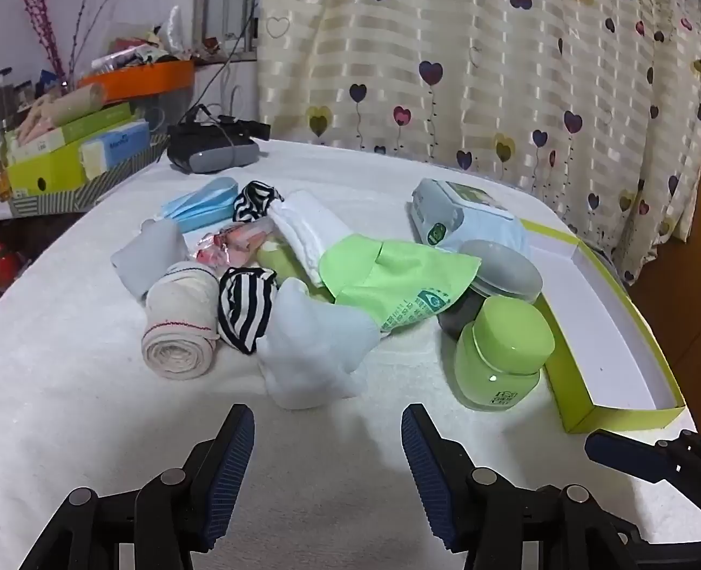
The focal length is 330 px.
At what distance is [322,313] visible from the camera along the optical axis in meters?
0.168

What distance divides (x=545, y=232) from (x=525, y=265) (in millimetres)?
208

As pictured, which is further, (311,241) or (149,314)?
(311,241)

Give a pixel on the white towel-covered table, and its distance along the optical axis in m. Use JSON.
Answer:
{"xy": [56, 391], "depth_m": 0.148}

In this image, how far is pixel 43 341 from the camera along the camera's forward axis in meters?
0.176

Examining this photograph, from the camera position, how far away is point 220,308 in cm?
21.3

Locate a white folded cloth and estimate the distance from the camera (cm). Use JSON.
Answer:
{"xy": [310, 229], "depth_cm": 23.3}

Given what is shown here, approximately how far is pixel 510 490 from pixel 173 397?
0.180 metres

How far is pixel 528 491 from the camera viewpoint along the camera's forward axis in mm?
66

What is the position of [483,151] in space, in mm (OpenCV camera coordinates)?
(339, -347, 756)

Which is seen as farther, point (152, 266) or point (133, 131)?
point (133, 131)

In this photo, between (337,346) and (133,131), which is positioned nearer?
(337,346)

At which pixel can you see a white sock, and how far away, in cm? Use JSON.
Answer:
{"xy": [310, 348], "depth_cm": 15.9}

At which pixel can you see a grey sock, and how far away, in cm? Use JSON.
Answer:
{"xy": [148, 256], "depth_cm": 20.7}

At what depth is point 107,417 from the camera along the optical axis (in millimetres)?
147

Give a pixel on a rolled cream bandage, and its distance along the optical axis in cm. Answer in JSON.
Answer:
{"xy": [181, 327], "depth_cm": 16.3}

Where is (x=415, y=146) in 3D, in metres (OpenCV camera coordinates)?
(0.167, -0.353, 0.786)

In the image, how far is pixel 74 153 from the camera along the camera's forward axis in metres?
0.387

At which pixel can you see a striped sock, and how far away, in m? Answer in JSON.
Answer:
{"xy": [245, 310], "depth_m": 0.208}

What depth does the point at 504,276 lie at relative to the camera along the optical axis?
0.217m

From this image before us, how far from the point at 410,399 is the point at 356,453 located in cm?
5.1

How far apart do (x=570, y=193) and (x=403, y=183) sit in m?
0.679

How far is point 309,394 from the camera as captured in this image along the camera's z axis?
168 millimetres
